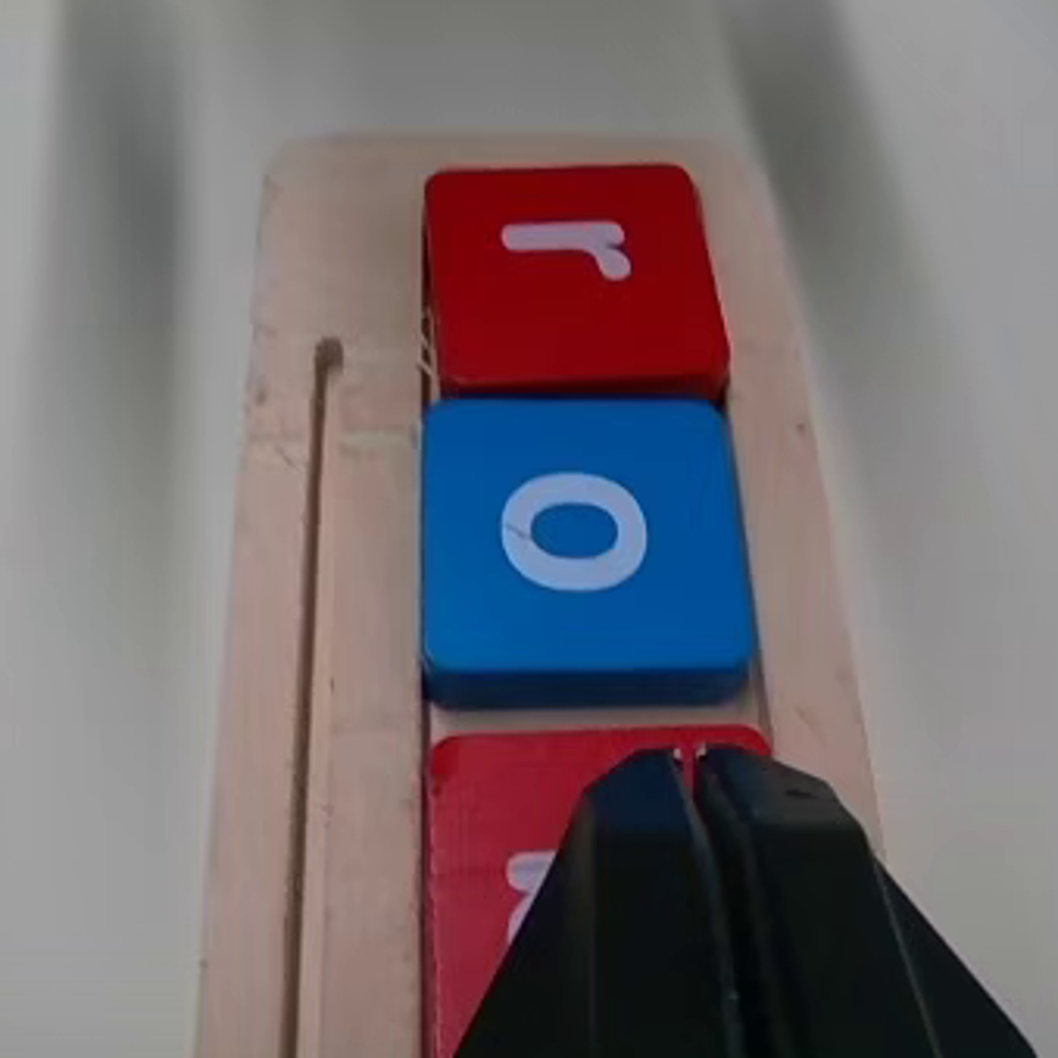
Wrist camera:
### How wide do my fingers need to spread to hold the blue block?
About 0.032 m.

